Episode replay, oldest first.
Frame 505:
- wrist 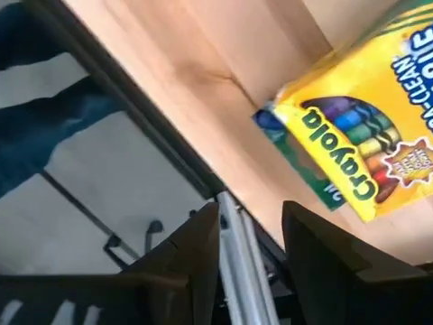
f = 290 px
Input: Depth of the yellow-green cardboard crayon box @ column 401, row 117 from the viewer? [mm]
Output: Its depth is about 114 millimetres.
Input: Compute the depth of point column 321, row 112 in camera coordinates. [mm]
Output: Around 122 millimetres.
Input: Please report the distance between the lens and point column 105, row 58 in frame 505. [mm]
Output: Somewhere near 165 millimetres.
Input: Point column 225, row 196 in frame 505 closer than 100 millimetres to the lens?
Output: No.
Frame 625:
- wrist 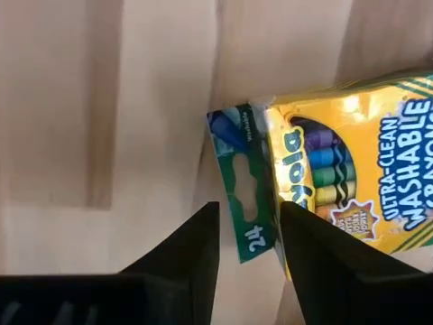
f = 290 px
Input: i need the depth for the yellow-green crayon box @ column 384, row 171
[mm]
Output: Estimated at 113 millimetres.
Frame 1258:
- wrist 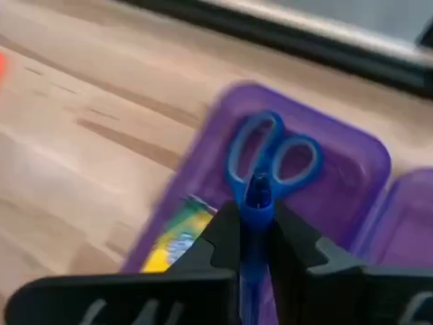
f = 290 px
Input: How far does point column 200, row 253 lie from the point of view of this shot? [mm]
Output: About 65 millimetres.
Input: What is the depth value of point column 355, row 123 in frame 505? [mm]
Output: About 121 millimetres from the camera.
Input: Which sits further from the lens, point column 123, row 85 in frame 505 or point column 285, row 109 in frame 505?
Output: Point column 123, row 85 in frame 505 is the farther one.
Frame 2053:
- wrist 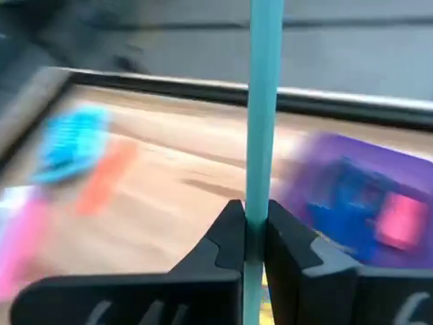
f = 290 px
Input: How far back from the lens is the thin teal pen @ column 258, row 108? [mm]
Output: Somewhere near 74 millimetres.
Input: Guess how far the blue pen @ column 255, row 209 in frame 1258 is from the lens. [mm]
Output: That's 87 millimetres.
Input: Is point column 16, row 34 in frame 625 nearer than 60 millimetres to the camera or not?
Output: No.
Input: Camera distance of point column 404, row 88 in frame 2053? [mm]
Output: The depth is 1292 millimetres.
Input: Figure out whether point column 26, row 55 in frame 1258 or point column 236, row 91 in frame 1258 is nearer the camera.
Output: The closer one is point column 236, row 91 in frame 1258.
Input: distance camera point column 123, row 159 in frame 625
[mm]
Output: Depth: 124 millimetres.
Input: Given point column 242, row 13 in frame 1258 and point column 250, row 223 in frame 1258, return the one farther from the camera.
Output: The farther one is point column 242, row 13 in frame 1258.
